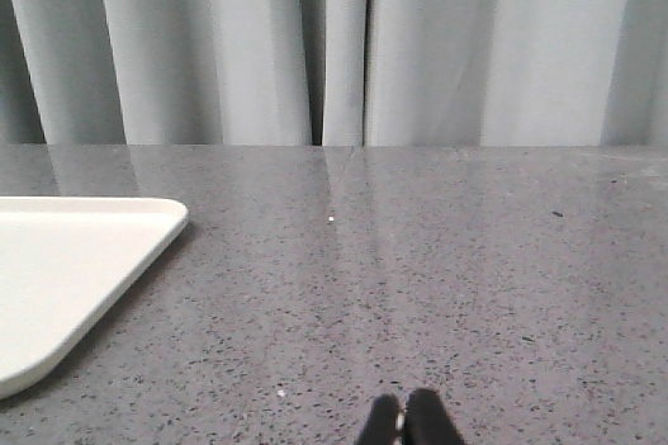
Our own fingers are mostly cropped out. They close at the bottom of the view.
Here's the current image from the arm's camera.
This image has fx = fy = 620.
Prompt: How far the fingers are from the plate at [65, 265]?
Response: 321 mm

